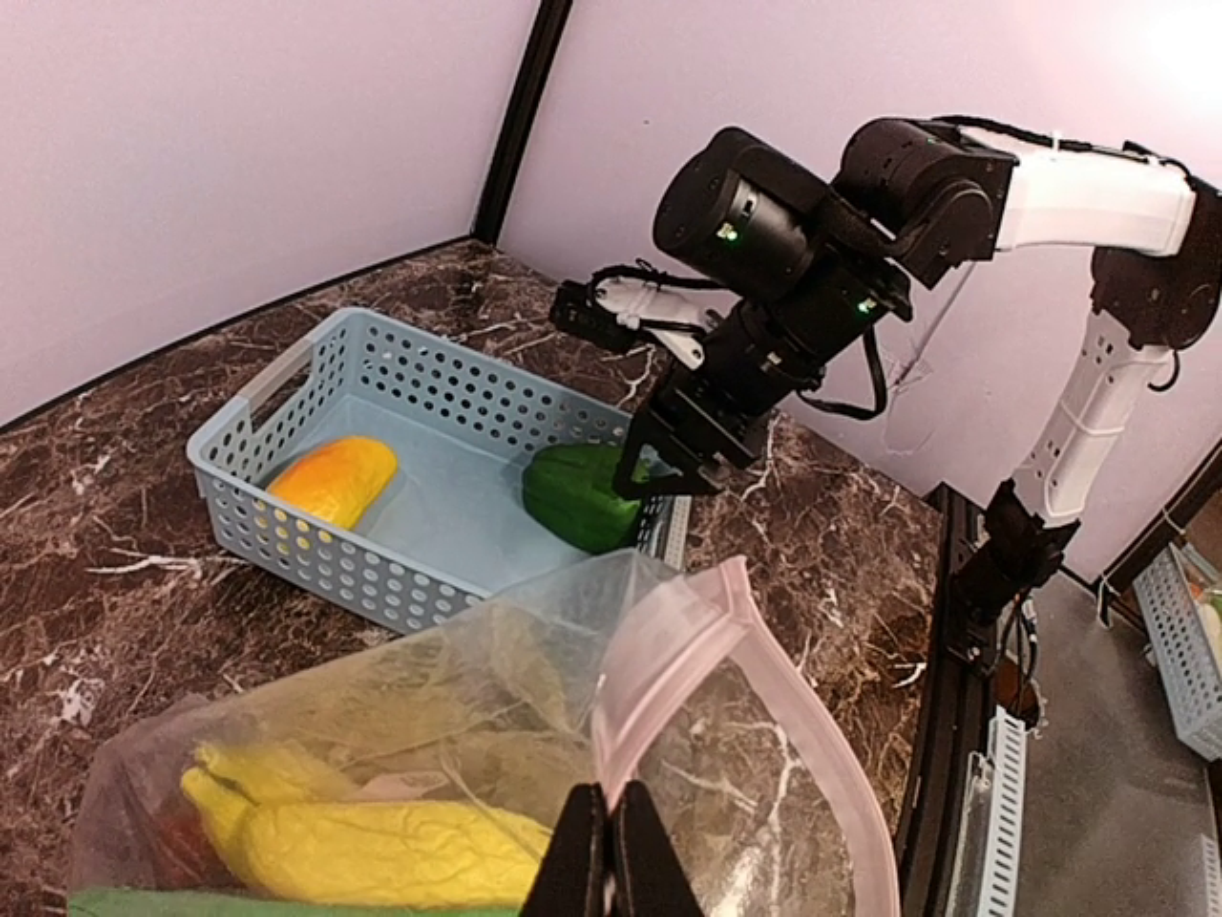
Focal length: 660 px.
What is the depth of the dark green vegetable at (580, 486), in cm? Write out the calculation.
True span ≈ 7.5 cm
Edge pixels: (580, 446), (580, 549)
Span in pixels = 549 - 446 = 103 px
Depth = focal length × true span / span in pixels = 660 × 7.5 / 103 = 48.1 cm
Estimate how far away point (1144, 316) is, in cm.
33.6
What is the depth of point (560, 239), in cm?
88.5
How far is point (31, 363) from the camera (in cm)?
39.3
